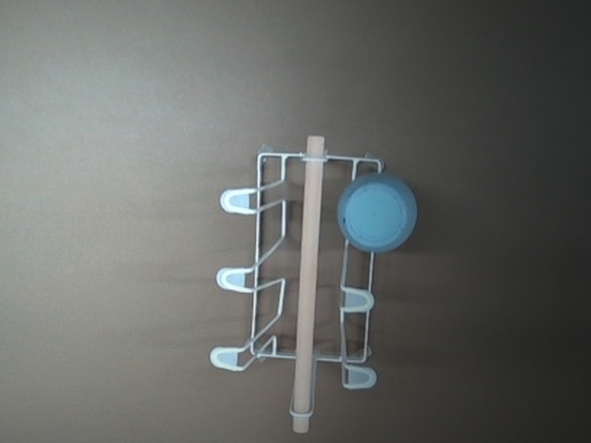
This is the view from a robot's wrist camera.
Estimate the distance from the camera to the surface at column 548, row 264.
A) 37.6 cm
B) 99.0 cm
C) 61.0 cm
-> C) 61.0 cm
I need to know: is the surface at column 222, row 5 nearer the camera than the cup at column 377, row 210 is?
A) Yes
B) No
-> B) No
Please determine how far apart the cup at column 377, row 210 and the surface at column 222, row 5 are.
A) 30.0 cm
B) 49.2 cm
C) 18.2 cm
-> A) 30.0 cm
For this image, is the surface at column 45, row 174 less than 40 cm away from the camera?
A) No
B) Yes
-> A) No
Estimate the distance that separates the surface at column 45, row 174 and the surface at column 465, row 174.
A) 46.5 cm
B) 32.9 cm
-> A) 46.5 cm
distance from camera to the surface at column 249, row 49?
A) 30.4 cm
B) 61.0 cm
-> B) 61.0 cm
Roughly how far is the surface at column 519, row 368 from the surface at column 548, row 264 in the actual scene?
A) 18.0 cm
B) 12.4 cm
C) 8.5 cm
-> B) 12.4 cm
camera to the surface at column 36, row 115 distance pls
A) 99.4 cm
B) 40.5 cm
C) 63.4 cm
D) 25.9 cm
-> C) 63.4 cm
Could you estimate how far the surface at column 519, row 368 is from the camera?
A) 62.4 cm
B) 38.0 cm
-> A) 62.4 cm
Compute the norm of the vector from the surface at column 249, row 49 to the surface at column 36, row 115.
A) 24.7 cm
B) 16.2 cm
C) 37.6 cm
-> A) 24.7 cm
